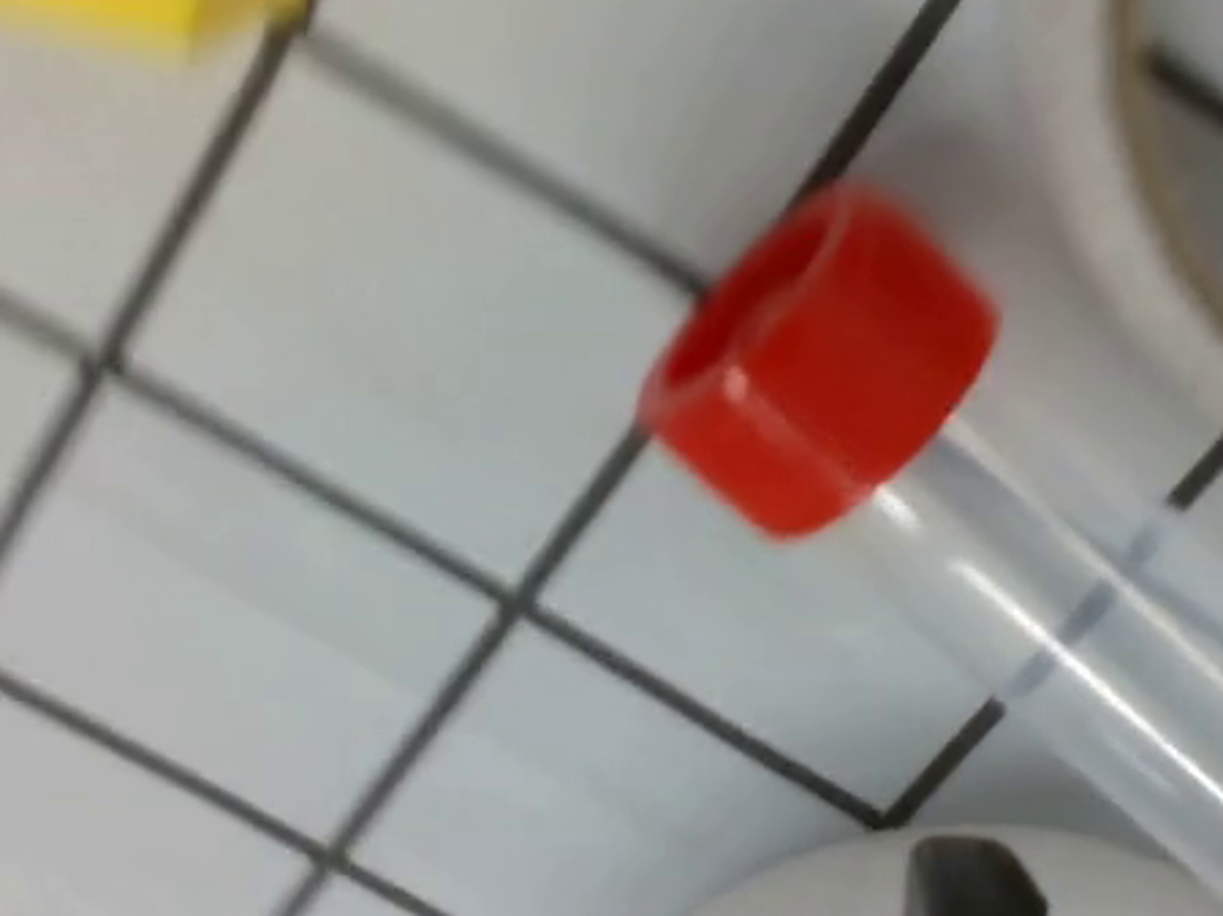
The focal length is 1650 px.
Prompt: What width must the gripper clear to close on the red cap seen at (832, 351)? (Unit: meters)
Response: 0.028 meters

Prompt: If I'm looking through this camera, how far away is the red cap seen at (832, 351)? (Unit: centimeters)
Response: 13.5 centimeters

